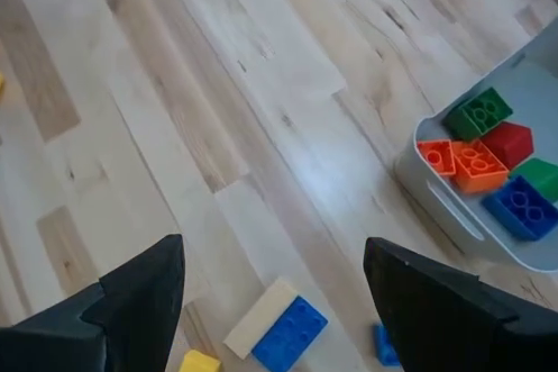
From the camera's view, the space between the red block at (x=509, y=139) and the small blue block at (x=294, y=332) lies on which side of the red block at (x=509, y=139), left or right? left
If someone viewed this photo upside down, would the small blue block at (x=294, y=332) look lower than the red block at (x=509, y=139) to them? no
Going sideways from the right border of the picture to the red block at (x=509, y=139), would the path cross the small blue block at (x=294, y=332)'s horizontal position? no
